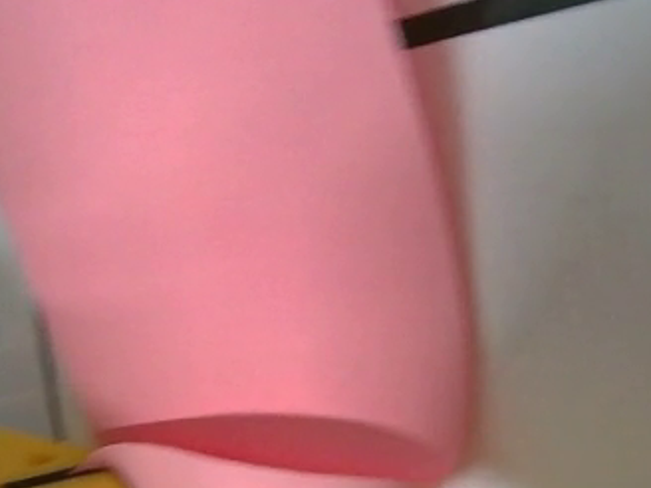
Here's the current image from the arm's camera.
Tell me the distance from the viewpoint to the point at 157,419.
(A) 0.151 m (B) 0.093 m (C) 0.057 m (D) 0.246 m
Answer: A
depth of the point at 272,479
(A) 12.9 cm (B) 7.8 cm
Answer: A
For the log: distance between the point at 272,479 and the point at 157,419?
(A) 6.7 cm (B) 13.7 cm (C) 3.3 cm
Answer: C
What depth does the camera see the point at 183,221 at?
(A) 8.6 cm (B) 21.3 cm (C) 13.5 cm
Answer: C
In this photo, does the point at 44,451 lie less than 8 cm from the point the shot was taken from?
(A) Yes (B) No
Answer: B
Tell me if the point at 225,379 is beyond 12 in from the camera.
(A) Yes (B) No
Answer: B
